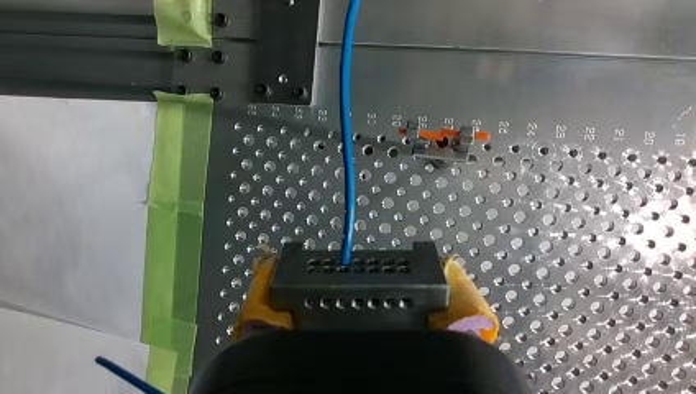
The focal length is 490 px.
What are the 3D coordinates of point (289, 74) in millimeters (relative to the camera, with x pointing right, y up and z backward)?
(-48, 109, -395)

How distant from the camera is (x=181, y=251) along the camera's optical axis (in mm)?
423

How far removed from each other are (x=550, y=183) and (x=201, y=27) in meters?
0.304

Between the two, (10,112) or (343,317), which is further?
(10,112)

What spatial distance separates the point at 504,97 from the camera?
37.0 centimetres

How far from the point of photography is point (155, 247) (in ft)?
1.403

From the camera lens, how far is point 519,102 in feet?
1.208

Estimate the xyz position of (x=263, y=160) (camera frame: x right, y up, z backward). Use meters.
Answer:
(-0.071, 0.042, -0.406)

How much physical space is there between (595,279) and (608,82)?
0.469 feet

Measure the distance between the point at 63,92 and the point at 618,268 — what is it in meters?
0.482

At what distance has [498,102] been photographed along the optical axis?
0.371 m

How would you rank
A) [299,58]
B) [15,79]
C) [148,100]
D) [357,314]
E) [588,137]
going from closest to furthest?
[357,314] < [588,137] < [299,58] < [148,100] < [15,79]

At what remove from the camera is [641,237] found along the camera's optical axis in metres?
0.357

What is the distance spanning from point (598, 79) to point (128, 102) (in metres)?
0.376

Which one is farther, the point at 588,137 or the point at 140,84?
the point at 140,84

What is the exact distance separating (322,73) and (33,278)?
327 millimetres

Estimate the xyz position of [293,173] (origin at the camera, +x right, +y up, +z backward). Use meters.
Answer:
(-0.047, 0.031, -0.403)

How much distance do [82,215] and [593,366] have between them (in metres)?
0.438

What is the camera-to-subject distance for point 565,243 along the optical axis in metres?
0.366

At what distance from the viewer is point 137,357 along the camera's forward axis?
43.6 cm

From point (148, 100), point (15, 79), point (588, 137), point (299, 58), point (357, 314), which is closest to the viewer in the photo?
point (357, 314)

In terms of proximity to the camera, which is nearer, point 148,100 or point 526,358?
point 526,358

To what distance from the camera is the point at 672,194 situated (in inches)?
13.84
